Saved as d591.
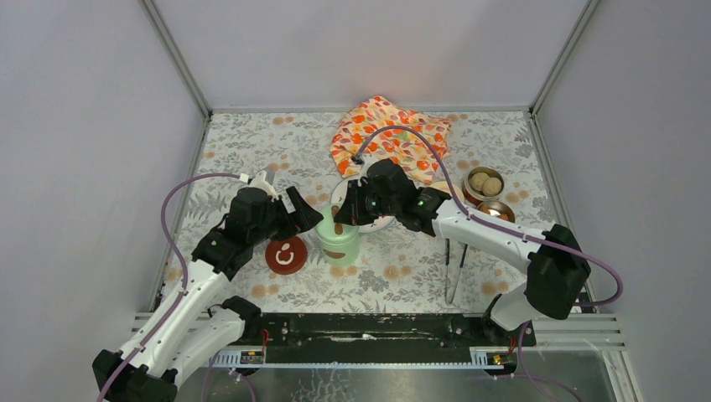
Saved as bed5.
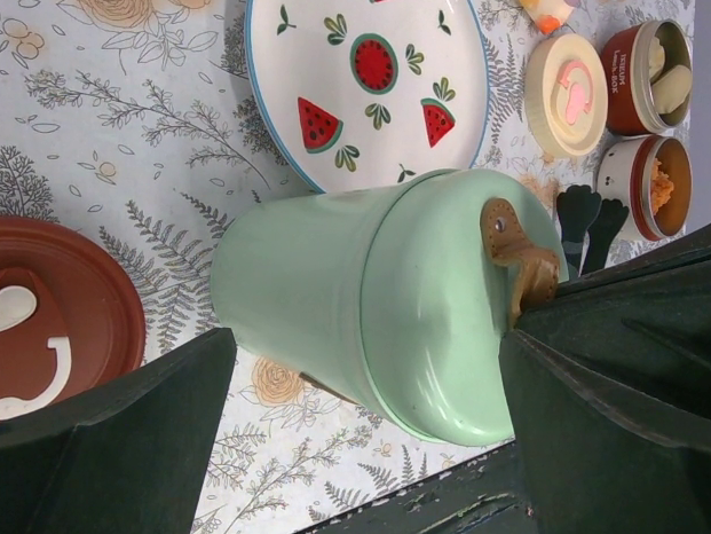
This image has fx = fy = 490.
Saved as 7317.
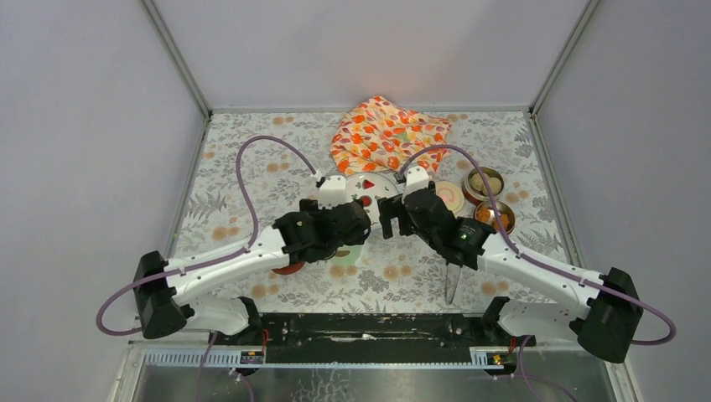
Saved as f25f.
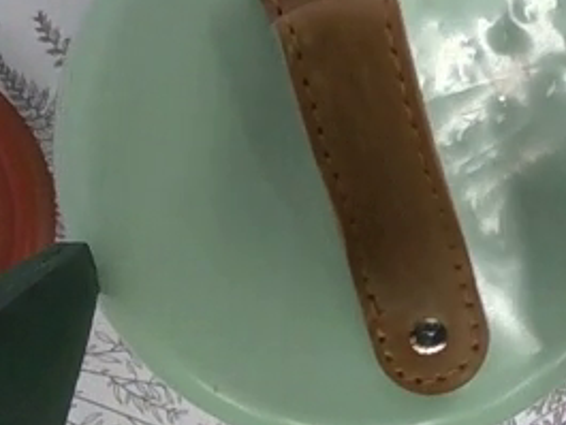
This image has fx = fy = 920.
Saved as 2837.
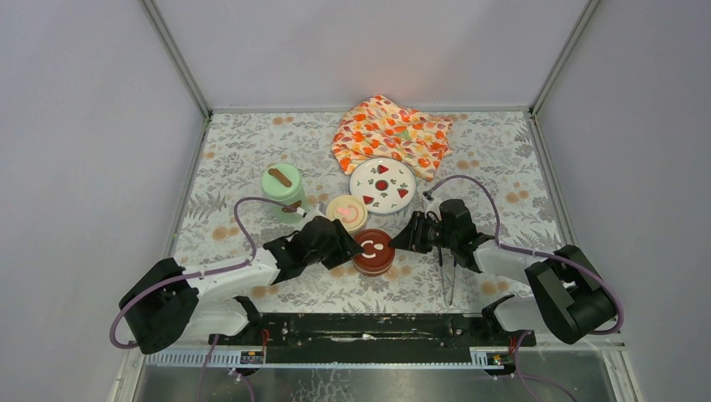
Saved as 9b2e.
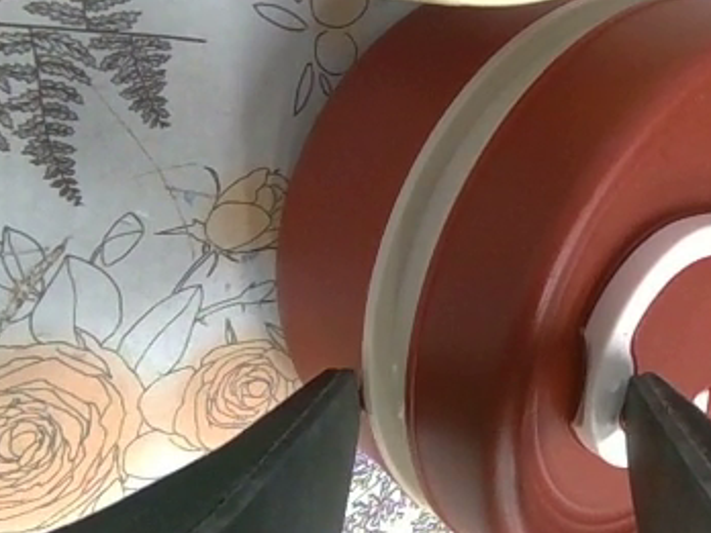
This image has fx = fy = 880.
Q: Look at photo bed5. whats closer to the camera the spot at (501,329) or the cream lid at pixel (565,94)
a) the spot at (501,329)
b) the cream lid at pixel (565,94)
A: a
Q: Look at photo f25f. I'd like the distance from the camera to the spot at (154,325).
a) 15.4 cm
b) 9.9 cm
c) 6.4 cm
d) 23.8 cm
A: a
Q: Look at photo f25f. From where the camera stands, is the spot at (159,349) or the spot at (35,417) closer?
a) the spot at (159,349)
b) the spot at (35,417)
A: b
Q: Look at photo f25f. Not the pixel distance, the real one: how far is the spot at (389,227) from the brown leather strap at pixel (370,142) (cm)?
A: 1.3 cm
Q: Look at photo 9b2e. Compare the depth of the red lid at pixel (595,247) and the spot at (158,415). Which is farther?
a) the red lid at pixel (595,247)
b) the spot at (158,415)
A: b
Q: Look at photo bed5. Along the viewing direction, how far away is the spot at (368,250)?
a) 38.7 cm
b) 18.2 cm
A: b
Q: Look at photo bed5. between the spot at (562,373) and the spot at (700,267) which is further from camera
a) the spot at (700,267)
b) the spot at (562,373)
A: a
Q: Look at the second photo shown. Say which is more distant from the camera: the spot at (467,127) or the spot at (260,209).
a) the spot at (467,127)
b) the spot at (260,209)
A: a
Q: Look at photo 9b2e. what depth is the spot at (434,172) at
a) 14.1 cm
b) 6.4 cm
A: a
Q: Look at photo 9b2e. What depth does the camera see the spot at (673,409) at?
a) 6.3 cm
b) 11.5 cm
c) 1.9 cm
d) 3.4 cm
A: b
